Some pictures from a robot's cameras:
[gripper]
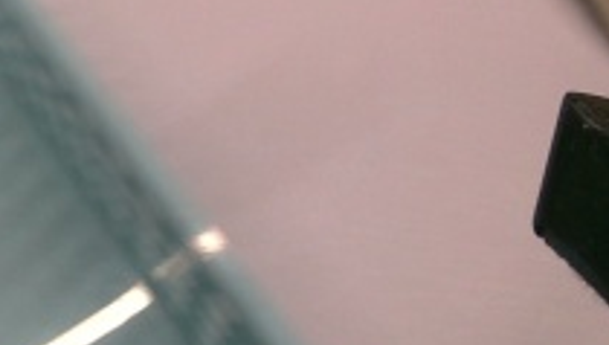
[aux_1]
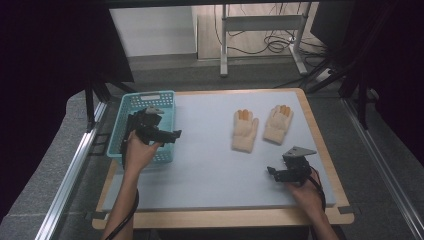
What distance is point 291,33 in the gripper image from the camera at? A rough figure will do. 27 centimetres
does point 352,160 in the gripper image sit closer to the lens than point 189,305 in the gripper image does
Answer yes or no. No
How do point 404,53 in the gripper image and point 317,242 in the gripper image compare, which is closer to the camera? Point 317,242 in the gripper image
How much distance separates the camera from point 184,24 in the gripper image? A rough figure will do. 26 centimetres
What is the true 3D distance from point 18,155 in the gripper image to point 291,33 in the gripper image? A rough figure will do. 12 centimetres
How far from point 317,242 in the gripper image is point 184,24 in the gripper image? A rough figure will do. 11 centimetres
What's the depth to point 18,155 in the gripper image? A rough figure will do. 22 centimetres
